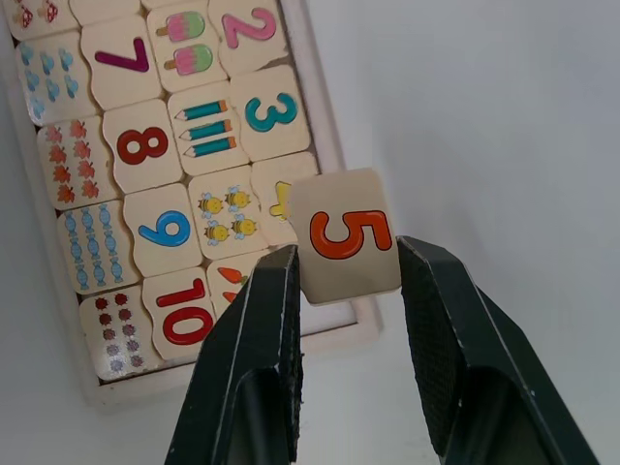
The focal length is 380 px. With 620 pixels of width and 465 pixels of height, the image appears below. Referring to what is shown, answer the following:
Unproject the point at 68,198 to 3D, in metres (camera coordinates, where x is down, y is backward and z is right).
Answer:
(-0.013, -0.157, -0.101)

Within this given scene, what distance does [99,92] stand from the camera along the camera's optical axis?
154 millimetres

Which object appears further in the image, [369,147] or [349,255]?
[369,147]

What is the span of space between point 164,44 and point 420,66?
10.7 cm

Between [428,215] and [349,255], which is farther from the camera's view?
[428,215]

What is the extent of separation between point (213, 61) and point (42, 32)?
0.239 feet

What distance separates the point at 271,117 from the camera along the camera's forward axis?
0.155 meters

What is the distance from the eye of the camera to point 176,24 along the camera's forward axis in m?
0.154

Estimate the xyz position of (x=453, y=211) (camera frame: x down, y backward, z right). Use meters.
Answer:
(-0.008, -0.160, 0.062)

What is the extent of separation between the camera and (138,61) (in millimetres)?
154

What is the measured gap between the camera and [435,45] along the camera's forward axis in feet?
0.516

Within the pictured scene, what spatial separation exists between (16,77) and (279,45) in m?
0.111

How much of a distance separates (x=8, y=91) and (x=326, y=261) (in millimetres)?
159

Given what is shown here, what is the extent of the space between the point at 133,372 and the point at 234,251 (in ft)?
0.224

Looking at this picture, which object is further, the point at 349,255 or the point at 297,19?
the point at 297,19

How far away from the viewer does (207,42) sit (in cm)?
15.4

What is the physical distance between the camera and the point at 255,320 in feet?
0.224

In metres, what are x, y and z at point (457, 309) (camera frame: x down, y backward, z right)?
(0.014, -0.067, 0.027)

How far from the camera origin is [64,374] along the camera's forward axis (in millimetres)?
163

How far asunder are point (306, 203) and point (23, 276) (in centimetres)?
13.9

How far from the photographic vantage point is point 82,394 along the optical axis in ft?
0.534
